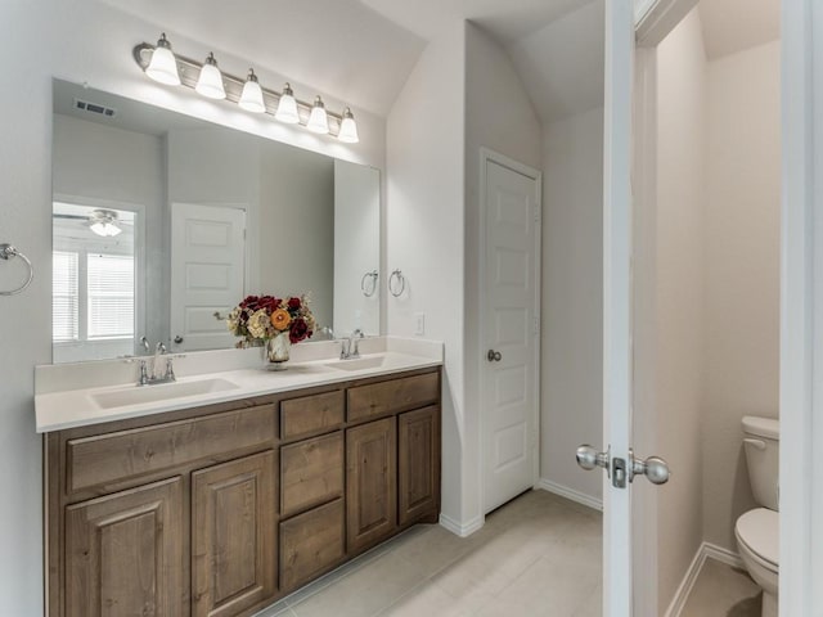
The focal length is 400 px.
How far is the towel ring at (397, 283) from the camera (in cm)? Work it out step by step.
Endpoints: (397, 269), (396, 298)
Actual size ≈ 19.0 cm
Size in pixels = √((397 - 396)² + (298 - 269)²) = 29 px
Depth = focal length · actual size / size in pixels = 400 · 19.0 / 29 = 262.1 cm
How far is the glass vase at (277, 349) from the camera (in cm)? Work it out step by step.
Endpoints: (279, 333), (279, 370)
Actual size ≈ 18.6 cm
Size in pixels = 370 - 333 = 37 px
Depth = focal length · actual size / size in pixels = 400 · 18.6 / 37 = 201.1 cm
